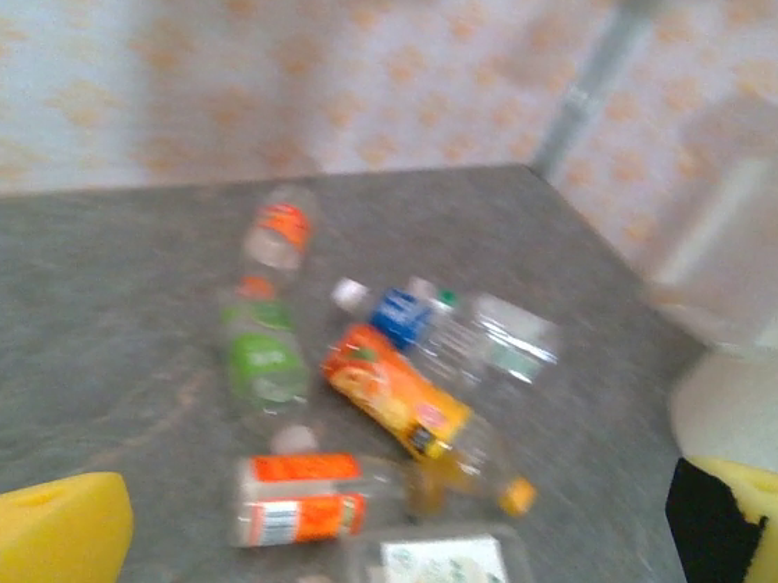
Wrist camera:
Moving straight along its axis, the tool tip reaches the level of the white cap at pixel 295,438 after 9.8 in.
The lateral correction needed for the white cap at pixel 295,438 is to the left.
